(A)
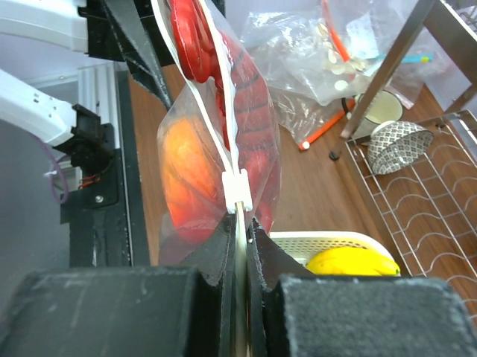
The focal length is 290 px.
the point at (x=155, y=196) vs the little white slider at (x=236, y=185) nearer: the little white slider at (x=236, y=185)
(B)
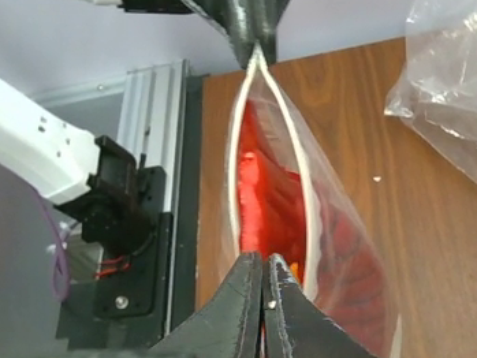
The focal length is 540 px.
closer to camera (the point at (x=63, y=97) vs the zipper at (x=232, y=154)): the zipper at (x=232, y=154)
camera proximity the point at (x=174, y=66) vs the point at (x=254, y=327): the point at (x=254, y=327)
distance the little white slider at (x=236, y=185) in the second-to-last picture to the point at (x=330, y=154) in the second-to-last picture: 21.9 inches
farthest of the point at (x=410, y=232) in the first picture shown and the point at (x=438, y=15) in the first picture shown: the point at (x=410, y=232) in the first picture shown
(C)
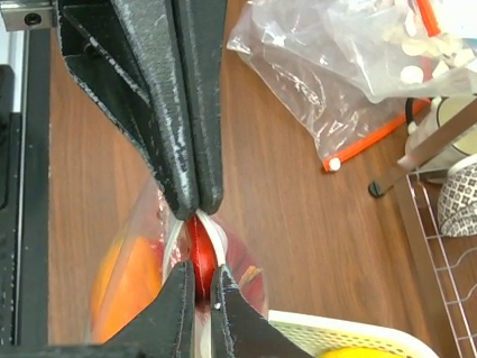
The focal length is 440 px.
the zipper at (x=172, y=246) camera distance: 5.8 inches
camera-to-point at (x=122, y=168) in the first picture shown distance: 24.8 inches
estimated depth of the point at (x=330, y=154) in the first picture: 24.8 inches
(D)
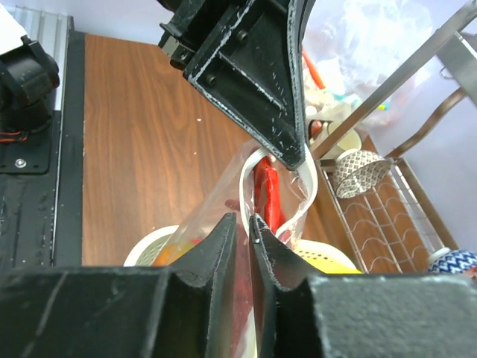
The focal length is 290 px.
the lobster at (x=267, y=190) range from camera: 6.5 inches
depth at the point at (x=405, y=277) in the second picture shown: 21.1 inches
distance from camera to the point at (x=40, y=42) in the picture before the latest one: 23.7 inches
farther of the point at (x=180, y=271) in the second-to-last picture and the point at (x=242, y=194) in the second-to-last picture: the point at (x=242, y=194) in the second-to-last picture
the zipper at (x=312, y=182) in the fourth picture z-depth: 6.9 inches
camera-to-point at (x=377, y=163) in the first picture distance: 21.6 inches
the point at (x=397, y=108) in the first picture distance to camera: 22.7 inches
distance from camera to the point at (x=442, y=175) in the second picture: 23.2 inches
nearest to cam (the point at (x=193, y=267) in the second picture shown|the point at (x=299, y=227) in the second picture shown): the point at (x=299, y=227) in the second picture shown
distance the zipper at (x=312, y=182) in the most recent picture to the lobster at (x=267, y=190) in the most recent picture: 1.2 inches
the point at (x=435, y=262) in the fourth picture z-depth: 21.3 inches
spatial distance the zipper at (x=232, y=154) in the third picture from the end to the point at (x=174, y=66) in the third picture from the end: 26.2 inches
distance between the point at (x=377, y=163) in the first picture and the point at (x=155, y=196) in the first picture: 17.3 inches
